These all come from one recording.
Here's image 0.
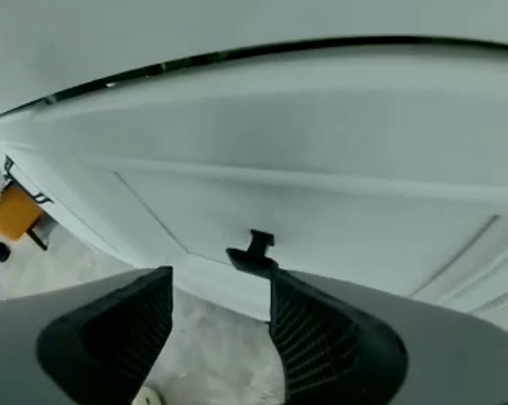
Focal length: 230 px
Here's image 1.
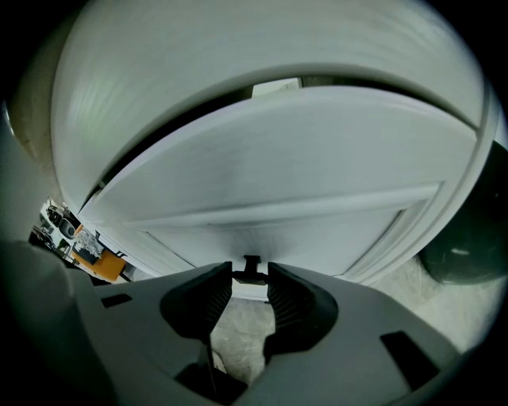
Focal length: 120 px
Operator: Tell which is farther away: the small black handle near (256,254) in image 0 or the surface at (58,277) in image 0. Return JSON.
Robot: {"value": "surface at (58,277) in image 0"}
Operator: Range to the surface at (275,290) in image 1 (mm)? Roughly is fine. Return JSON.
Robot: {"value_mm": 93}
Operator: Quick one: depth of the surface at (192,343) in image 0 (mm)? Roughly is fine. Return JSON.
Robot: {"value_mm": 584}
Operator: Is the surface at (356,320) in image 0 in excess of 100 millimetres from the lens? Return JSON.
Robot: {"value": false}
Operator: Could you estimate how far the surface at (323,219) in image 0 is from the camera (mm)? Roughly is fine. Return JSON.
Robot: {"value_mm": 99}
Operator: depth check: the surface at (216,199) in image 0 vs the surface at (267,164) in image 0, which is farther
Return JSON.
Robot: {"value": "surface at (216,199) in image 0"}
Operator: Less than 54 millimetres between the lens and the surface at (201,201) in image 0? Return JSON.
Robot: {"value": false}
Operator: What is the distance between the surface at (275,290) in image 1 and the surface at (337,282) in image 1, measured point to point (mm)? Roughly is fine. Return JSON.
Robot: {"value_mm": 55}
